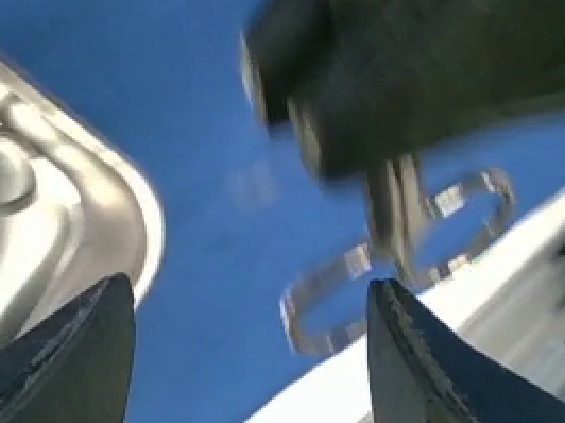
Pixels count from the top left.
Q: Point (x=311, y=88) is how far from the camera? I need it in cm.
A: 10.0 cm
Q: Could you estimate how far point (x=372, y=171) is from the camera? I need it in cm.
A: 10.0 cm
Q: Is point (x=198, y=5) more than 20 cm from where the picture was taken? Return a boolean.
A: True
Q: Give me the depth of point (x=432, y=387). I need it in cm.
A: 9.3 cm
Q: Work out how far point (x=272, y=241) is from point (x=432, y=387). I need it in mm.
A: 255 mm
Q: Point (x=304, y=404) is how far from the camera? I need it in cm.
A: 37.5 cm
